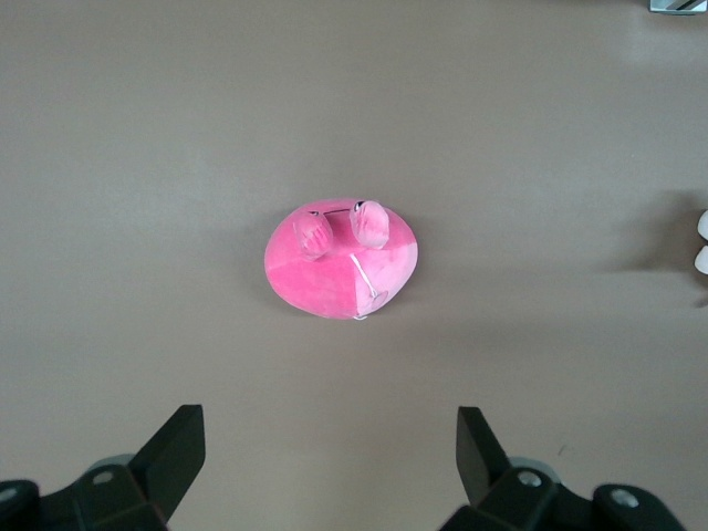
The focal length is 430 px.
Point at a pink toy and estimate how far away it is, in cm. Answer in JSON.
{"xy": [340, 254], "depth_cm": 47.0}
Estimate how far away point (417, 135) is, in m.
0.603
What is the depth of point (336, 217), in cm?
48.1
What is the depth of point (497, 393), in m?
0.637
